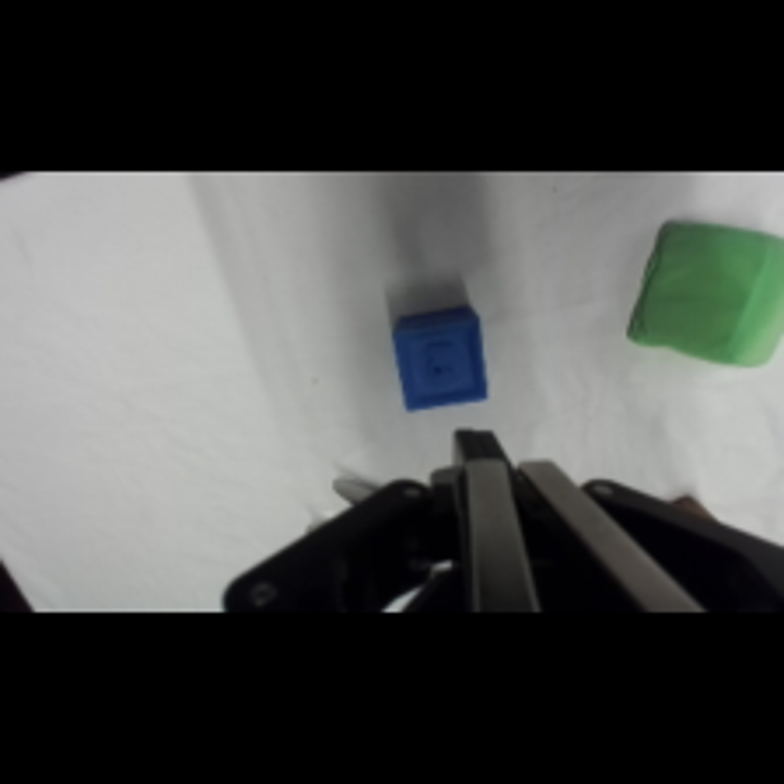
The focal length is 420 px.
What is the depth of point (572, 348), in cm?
31.2
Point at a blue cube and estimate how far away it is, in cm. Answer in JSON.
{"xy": [439, 355], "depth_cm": 27.0}
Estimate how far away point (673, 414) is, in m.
0.325
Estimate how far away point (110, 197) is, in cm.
29.6
